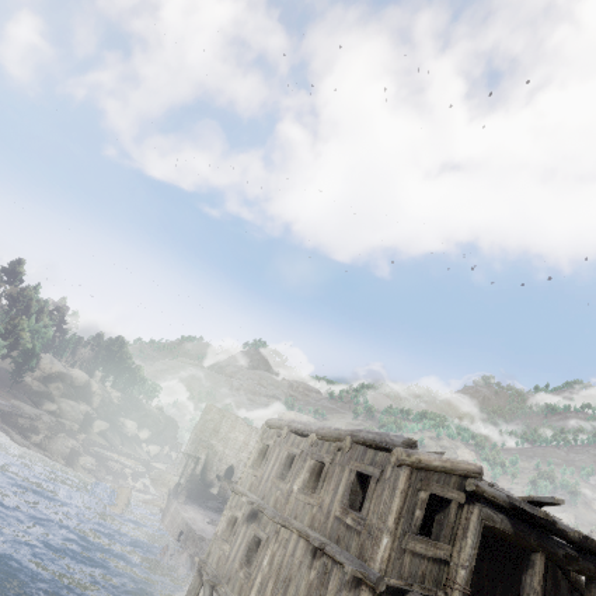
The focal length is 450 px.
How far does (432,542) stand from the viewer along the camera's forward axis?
10.4m

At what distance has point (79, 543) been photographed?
27.9 meters

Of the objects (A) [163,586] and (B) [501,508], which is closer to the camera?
(B) [501,508]

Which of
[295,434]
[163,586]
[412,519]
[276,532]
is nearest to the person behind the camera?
[412,519]

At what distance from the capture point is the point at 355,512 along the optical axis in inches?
426

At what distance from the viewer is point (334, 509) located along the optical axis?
1172cm

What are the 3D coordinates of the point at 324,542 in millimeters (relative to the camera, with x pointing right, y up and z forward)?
(615, -6129, 11223)

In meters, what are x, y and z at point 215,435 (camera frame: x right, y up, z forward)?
(-14.69, -24.14, 76.98)

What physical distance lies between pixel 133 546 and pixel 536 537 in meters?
29.7

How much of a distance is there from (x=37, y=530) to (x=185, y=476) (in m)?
34.5

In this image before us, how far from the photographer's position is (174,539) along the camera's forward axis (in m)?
37.2

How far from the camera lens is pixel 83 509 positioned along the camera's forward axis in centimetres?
3624

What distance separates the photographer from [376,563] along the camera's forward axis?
31.7 ft

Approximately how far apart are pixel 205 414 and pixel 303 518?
6796 centimetres

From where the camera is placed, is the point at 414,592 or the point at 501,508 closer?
the point at 414,592

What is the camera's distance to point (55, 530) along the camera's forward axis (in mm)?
28571

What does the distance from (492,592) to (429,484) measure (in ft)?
18.4

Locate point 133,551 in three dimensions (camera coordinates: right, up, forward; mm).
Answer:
(-11582, -17848, 30512)

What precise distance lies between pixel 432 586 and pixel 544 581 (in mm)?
6459

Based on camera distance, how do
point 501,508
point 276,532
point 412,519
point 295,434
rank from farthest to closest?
point 295,434
point 276,532
point 501,508
point 412,519

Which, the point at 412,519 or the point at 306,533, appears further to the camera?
the point at 306,533

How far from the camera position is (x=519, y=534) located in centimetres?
1121

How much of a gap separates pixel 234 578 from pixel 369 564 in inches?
259
